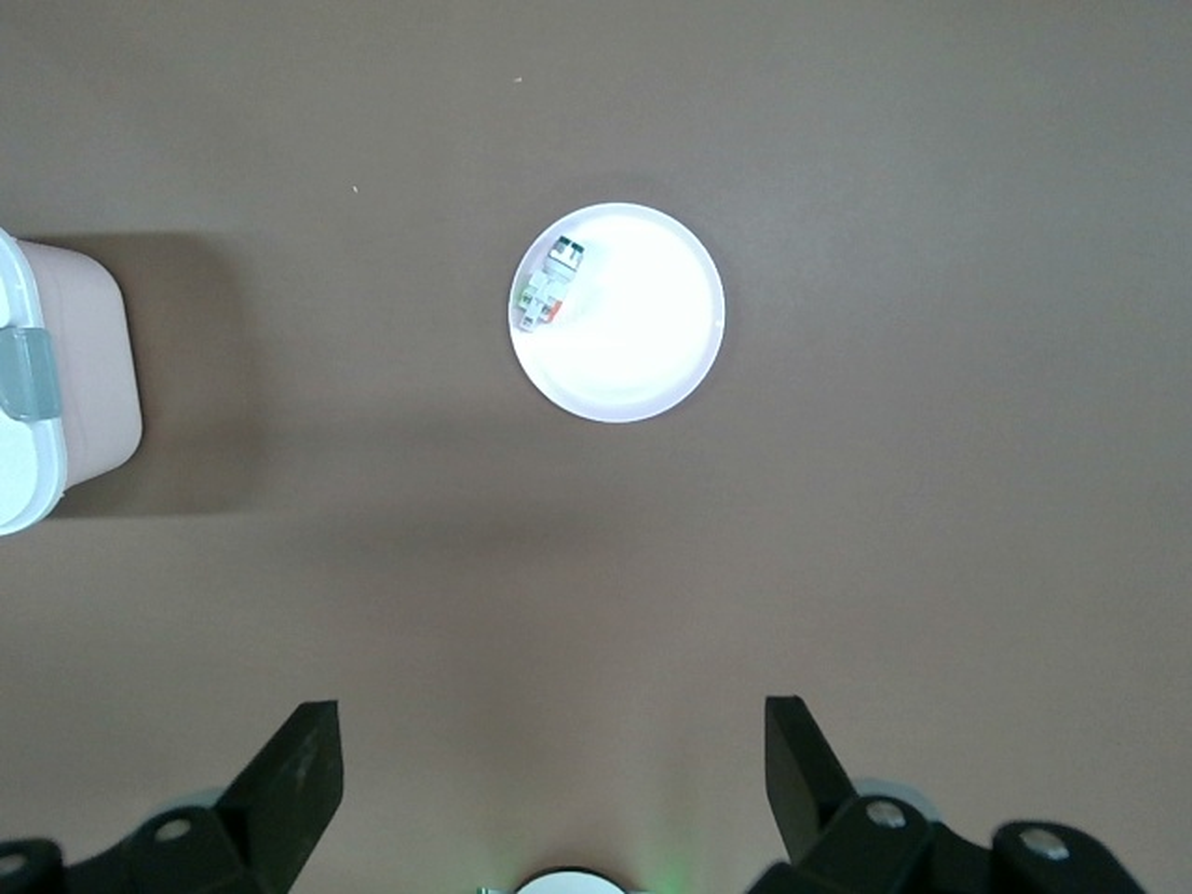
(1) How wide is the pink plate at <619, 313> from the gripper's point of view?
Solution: About 0.19 meters
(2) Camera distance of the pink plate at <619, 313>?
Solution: About 0.63 meters
